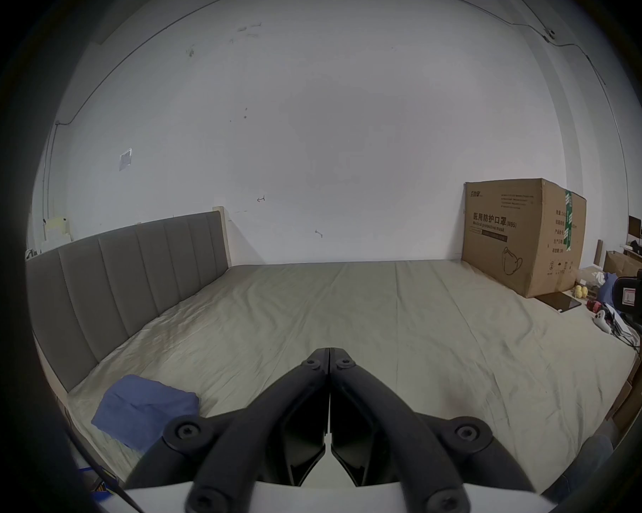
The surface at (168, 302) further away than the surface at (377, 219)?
Nope.
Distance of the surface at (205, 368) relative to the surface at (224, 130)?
1282 mm.
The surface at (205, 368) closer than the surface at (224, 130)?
Yep.
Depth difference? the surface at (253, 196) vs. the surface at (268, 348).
665 mm.
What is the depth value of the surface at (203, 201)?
1142 mm.
